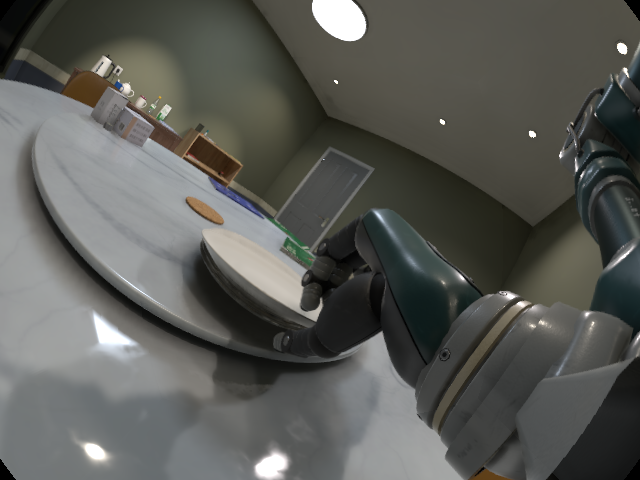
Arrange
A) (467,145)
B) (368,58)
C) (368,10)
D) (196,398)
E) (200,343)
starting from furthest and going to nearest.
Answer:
(467,145) > (368,58) > (368,10) > (200,343) > (196,398)

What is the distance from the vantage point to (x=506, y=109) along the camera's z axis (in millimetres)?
1247

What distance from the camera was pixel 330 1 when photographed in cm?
126.2

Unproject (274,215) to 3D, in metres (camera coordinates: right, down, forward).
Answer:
(-0.725, -0.390, 3.659)

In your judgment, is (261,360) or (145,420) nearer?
(145,420)

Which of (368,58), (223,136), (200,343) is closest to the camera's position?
(200,343)

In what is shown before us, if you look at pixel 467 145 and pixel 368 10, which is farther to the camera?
pixel 467 145

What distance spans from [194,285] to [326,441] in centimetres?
19.7

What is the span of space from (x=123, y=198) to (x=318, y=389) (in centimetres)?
34.0

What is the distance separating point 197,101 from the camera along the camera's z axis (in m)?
2.126

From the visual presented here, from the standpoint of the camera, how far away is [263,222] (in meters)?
0.908

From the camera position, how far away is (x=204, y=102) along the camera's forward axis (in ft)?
7.210

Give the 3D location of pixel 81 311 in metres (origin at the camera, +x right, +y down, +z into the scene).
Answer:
(-0.172, 0.052, 0.099)

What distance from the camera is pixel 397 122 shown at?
103.94 inches

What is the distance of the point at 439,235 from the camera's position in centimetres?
262.9

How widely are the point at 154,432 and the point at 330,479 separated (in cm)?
13.4

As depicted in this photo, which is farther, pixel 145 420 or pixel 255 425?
pixel 255 425

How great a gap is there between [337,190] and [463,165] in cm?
179.4

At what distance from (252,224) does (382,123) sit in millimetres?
2914

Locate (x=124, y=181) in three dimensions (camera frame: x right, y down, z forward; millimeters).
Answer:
(-300, -90, 262)

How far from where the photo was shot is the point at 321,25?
1.636 m

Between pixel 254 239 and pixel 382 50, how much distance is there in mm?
2199

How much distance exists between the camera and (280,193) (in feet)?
12.269
